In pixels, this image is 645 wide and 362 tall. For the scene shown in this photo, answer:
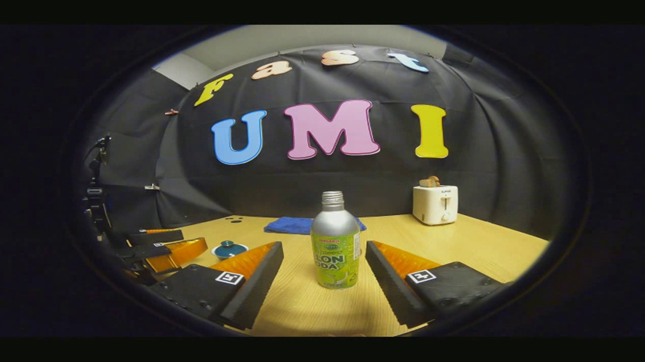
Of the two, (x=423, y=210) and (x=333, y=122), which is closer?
(x=423, y=210)

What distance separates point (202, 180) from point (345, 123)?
0.723 m

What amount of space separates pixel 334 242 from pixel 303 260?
0.195 meters

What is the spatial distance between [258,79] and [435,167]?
3.269ft

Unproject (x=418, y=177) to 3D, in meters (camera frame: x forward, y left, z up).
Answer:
(0.607, -0.410, 0.021)

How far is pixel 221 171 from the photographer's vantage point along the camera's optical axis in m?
0.671

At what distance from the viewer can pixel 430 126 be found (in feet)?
1.808

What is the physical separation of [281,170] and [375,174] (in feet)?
1.283

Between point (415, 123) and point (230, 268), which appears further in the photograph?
point (415, 123)

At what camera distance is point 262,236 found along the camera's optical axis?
18.91 inches

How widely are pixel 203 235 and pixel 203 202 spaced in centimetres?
26.1

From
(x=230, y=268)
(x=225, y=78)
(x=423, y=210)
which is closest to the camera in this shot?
(x=230, y=268)

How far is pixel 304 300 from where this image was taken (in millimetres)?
174

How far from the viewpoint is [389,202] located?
649 millimetres

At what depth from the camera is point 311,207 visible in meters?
0.692

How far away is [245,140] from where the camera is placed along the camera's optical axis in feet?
2.160

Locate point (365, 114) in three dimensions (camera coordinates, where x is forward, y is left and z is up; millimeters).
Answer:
(589, -175, 307)

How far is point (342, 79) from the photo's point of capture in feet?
1.938

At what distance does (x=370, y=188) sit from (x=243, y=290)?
634mm

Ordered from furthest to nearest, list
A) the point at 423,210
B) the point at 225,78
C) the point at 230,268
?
the point at 225,78, the point at 423,210, the point at 230,268

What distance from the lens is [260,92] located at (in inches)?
25.29

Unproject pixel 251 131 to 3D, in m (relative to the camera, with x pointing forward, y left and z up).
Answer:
(0.651, 0.322, 0.254)
